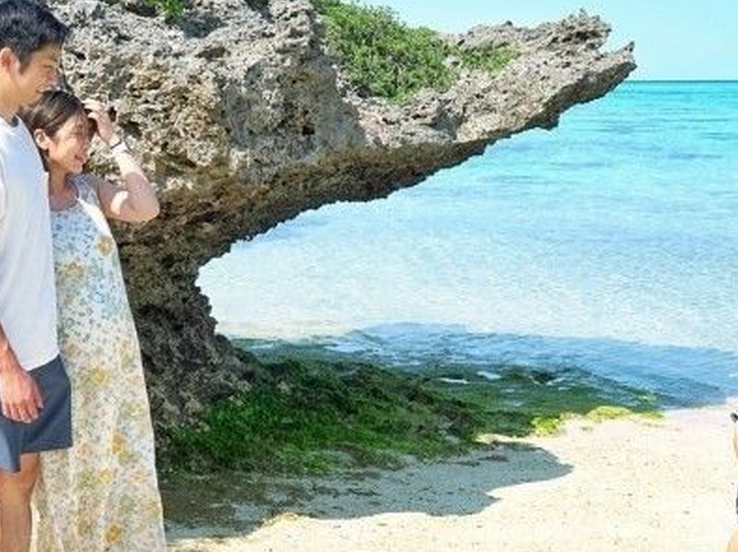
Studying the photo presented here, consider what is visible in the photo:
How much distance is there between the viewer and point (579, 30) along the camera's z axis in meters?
10.2

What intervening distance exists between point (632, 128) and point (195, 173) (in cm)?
5224

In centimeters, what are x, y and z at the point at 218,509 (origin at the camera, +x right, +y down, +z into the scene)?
(-77, 120, 727)

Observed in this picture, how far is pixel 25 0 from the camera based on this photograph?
5.10m

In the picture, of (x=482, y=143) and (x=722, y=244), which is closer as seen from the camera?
(x=482, y=143)

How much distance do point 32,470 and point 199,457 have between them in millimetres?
2652

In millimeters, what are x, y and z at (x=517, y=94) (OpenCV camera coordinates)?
(997, -1216, 9558)

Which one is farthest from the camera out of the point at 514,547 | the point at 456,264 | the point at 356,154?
the point at 456,264

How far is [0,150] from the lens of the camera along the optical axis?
4.92 m

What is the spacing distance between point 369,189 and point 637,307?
267 inches

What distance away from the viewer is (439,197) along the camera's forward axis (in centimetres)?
2895

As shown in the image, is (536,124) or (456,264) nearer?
(536,124)

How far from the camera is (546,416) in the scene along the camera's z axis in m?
10.0

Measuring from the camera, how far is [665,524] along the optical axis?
7461mm

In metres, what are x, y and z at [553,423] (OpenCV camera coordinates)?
(1.27, 1.02, 9.77)

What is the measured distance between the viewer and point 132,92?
688cm

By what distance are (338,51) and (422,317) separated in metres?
5.89

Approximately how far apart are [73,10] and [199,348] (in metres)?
2.44

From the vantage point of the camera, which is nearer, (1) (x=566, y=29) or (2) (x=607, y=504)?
(2) (x=607, y=504)

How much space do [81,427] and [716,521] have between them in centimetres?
369

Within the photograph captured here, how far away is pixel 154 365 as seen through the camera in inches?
320

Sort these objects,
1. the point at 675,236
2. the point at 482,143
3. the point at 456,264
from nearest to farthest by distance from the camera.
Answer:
the point at 482,143
the point at 456,264
the point at 675,236

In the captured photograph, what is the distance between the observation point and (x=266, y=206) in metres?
8.68
